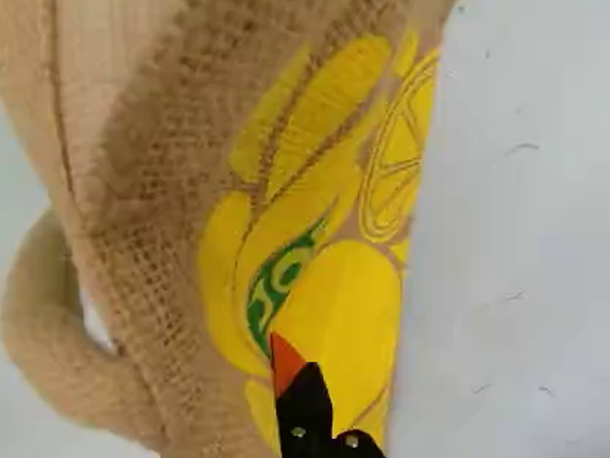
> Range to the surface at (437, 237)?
About 0.354 metres
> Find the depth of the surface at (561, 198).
About 0.355 metres
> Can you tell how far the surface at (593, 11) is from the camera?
About 0.324 metres
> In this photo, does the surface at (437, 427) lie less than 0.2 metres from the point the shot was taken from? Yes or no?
No
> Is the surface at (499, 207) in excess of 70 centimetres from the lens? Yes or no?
No
